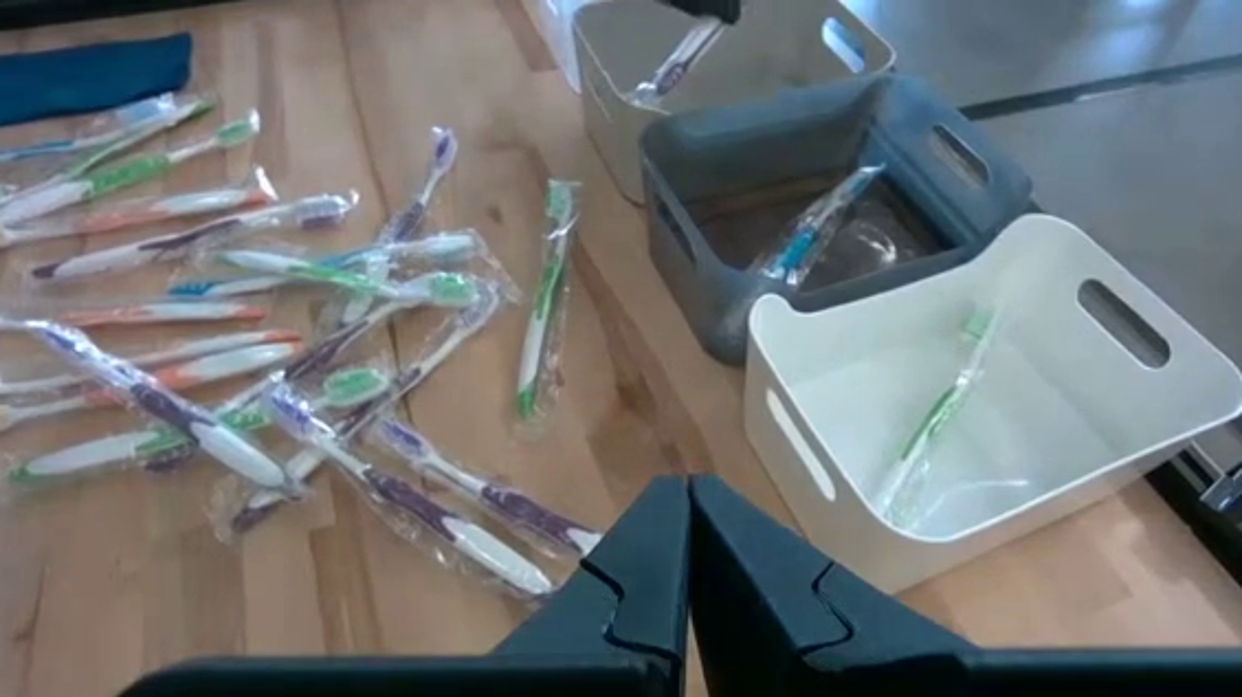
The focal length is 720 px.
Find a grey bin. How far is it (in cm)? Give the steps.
Position in the image: (746, 161)
Endpoints: (654, 263), (966, 121)
Size in the image = √((966 - 654)² + (263 - 121)²) = 343 px
True size ≈ 20.8 cm
Distance from the camera = focal length × true size / size in the image = 720 × 20.8 / 343 = 43.7 cm
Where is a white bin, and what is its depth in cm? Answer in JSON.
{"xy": [1078, 414], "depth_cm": 38.9}
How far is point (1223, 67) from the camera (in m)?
2.20
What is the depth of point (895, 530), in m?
0.28
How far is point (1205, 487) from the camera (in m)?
0.35
